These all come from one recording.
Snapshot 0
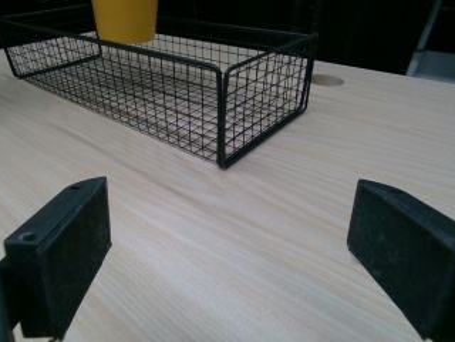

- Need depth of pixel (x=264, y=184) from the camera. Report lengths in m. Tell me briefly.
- Roughly 0.228 metres from the viewpoint.
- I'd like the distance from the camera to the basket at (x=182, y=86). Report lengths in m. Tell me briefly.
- I'd estimate 0.386 metres.
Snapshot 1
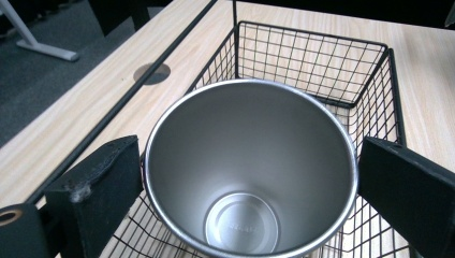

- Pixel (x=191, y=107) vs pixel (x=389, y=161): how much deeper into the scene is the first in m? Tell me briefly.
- It's 0.045 metres farther away.
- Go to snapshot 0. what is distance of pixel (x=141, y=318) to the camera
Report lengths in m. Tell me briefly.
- 0.140 metres.
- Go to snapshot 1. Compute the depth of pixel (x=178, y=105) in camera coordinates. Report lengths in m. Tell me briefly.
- Roughly 0.112 metres from the viewpoint.
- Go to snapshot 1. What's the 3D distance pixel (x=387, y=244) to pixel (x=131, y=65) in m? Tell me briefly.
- Around 0.349 metres.
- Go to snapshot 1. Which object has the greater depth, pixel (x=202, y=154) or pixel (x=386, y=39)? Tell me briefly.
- Pixel (x=386, y=39) is deeper.
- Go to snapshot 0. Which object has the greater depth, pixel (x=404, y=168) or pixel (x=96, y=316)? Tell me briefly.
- Pixel (x=404, y=168), it's more distant.
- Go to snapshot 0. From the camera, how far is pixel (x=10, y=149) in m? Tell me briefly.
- That's 0.256 metres.
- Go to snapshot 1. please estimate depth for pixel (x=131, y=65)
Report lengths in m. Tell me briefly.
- About 0.329 metres.
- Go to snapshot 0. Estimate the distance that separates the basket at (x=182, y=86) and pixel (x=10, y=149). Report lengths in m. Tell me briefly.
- That's roughly 0.207 metres.
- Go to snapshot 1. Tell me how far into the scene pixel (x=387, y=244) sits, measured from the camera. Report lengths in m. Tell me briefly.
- About 0.175 metres.
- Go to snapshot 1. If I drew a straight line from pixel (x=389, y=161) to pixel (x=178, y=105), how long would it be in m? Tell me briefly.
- About 0.087 metres apart.
